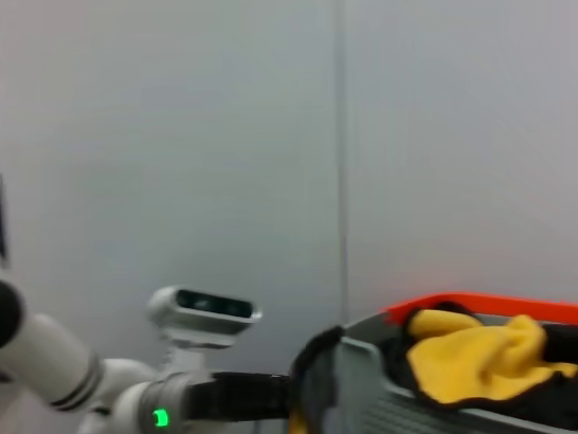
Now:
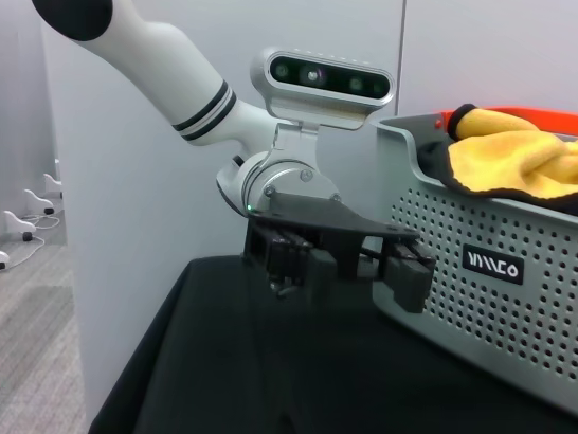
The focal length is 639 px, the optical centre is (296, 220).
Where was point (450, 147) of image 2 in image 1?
[411, 354]
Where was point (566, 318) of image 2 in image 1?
out of view
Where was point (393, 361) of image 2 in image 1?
out of view
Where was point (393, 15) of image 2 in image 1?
[333, 226]
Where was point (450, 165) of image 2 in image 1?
[417, 375]
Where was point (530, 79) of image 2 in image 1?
[457, 267]
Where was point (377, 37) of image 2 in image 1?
[322, 246]
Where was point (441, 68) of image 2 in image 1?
[381, 265]
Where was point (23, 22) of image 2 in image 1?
out of view
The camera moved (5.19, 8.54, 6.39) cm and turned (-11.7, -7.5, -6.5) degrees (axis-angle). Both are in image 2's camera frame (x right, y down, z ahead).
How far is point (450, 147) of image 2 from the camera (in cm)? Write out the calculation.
In image 1: (411, 354)
Lens distortion: small
With the camera's turn undone = (411, 354) rotated by (11.7, 7.5, 6.5) degrees = (487, 241)
Parallax in y = 241 - 147 = 94 px
Pixels from centre = 241 - 220 = 21 px
Depth = (focal length · move down - pixels from centre · move ahead) / parallax = (639 · 8.54 - 21 · 6.39) / 94 = (5457.06 - 134.19) / 94 = 5322.87 / 94 = 56.6 cm
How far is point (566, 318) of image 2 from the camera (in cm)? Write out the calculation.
In image 1: out of view, so can't triangulate
Depth by eye ≈ 47.7 cm
